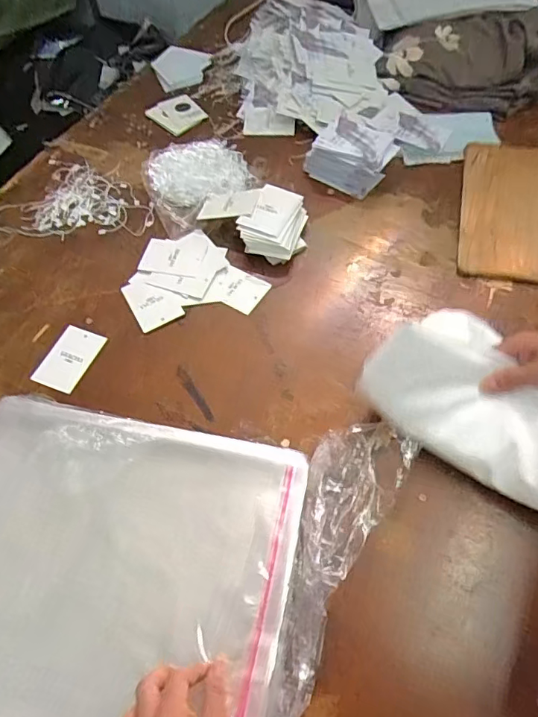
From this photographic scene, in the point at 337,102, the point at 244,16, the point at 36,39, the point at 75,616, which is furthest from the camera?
the point at 36,39

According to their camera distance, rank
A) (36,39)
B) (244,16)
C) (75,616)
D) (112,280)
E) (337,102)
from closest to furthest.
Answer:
(75,616), (112,280), (337,102), (244,16), (36,39)

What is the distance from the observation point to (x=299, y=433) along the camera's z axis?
0.601 m

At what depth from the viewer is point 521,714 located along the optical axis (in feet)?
1.481

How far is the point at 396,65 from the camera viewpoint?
0.931 m

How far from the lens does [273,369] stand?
2.118 ft

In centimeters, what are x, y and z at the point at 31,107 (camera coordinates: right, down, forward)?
(-80.4, -85.0, 175.0)

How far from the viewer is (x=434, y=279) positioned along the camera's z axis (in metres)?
0.704

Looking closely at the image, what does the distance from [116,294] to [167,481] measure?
0.981ft

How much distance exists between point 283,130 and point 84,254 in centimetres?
40.2

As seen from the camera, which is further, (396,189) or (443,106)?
(443,106)

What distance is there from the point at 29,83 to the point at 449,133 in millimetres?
1549

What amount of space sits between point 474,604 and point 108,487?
38.2 centimetres

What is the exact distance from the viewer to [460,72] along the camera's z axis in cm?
89.3

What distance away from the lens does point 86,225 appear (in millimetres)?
799

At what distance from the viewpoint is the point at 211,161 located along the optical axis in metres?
0.816

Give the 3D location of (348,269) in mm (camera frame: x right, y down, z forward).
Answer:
(111, -125, 722)

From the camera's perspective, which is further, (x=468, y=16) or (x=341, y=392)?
(x=468, y=16)

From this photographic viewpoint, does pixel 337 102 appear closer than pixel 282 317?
No

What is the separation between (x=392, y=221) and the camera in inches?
30.31

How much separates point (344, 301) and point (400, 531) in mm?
307

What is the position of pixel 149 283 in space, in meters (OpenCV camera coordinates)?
(-0.168, -0.105, 0.725)

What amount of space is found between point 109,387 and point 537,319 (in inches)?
21.74
